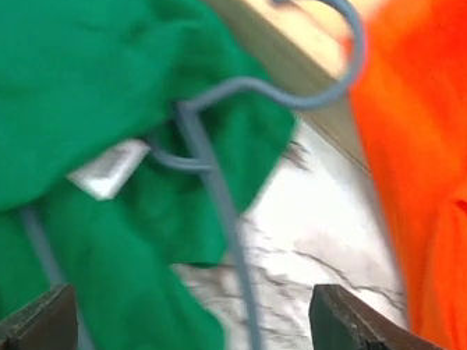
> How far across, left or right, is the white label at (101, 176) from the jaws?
1.8 in to the left
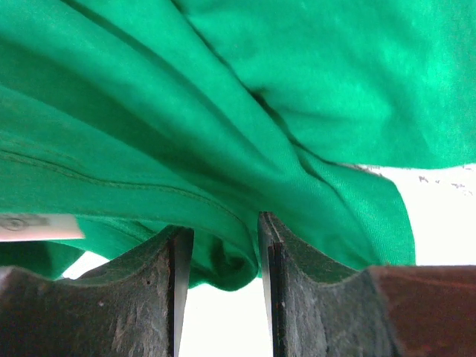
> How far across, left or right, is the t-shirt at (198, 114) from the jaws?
0.5 in to the left
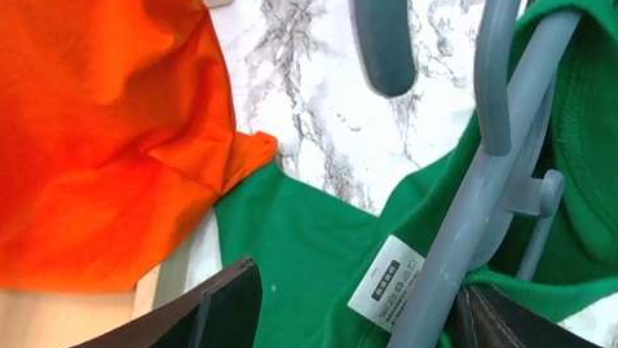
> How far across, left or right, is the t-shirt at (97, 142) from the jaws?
8.7 in to the left
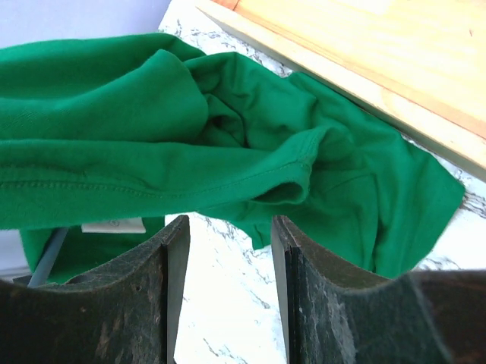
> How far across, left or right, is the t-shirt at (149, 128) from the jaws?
2.3 in to the left
